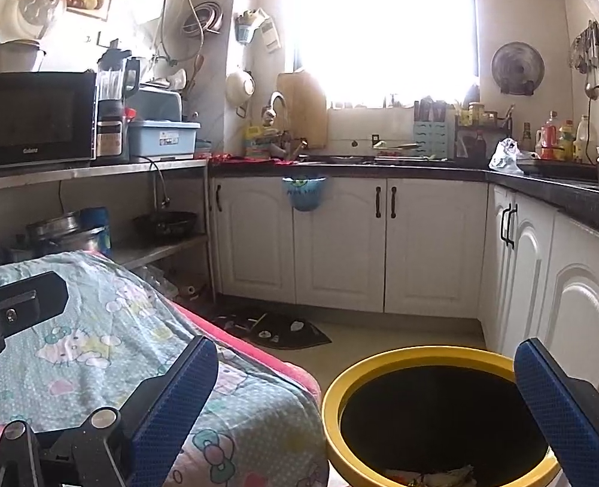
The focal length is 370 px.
(1) Under 3 ft from the camera, pixel column 234, row 68? (yes/no)
Solution: no
(2) farther from camera: pixel column 353, row 94 or pixel column 532, row 58?
Solution: pixel column 353, row 94
(3) In the actual world, pixel column 361, row 237 is how far from pixel column 356, row 97? Answer in feet.
Solution: about 3.2 ft
(4) What distance separates pixel column 189, row 56 from the camera? Answer in feet.
Solution: about 6.0 ft
(5) How long would a straight line from pixel column 189, row 56 to pixel column 424, row 30 be? Answer in feet.
Solution: about 4.5 ft
